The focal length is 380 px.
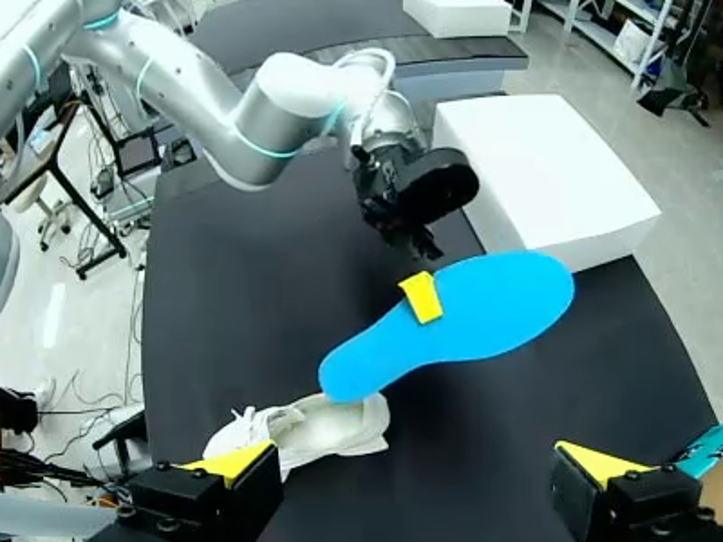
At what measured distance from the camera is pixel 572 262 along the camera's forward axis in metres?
0.574

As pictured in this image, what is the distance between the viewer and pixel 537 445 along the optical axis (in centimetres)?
47.7

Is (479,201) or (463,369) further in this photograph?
(479,201)

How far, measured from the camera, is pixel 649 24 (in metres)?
2.193

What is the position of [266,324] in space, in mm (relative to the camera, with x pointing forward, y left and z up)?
(634, 164, -88)

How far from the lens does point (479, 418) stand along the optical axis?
0.513 metres

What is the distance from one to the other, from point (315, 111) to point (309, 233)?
0.360m

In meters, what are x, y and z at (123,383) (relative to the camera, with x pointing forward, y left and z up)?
(1.417, 1.093, -0.463)

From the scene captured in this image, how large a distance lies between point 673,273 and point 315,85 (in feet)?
6.386

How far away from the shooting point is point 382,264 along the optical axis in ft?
2.202

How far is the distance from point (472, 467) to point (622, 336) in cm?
35.6

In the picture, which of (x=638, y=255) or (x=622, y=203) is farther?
(x=638, y=255)

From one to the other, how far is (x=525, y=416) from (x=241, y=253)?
58.6 cm

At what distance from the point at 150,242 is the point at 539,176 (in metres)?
0.809

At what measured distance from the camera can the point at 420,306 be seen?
31.7 cm

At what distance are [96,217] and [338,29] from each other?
140.9cm

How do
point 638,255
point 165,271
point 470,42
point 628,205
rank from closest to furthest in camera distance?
1. point 628,205
2. point 165,271
3. point 470,42
4. point 638,255

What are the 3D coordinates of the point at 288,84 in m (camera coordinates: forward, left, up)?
(0.360, 0.082, 0.196)

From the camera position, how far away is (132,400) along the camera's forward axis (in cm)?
137.0

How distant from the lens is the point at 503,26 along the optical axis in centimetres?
116.6

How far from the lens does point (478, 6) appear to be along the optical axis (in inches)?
42.82

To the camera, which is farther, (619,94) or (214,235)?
(619,94)

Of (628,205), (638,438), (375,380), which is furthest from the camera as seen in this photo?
(628,205)
